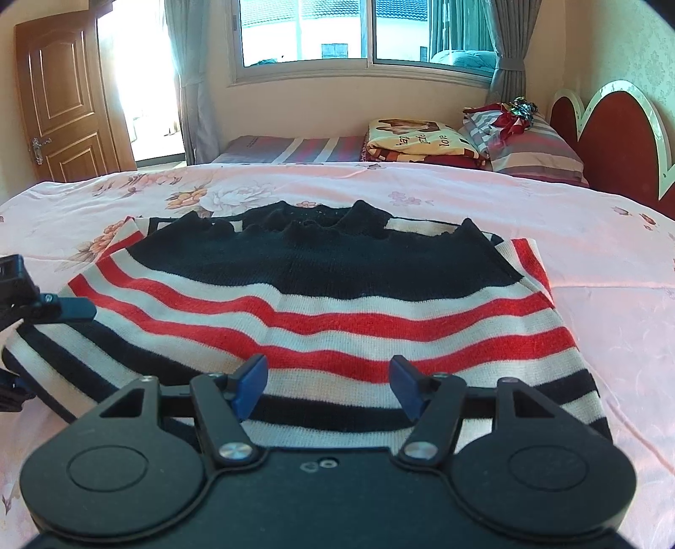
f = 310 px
In this picture, how far from the camera is pixel column 481, row 59? Report lengths in millimeters. Answer: I'd estimate 1497 millimeters.
Would you say pixel column 142, row 233 is behind pixel column 471, row 299, depth-wise, from the camera's view? Yes or no? Answer: Yes
Which is farther away in this picture, pixel column 526, row 523 or pixel column 92, row 209? Answer: Pixel column 92, row 209 is the more distant one.
depth of pixel column 69, row 256
Report lengths in millimeters. Answer: About 321 millimeters from the camera.
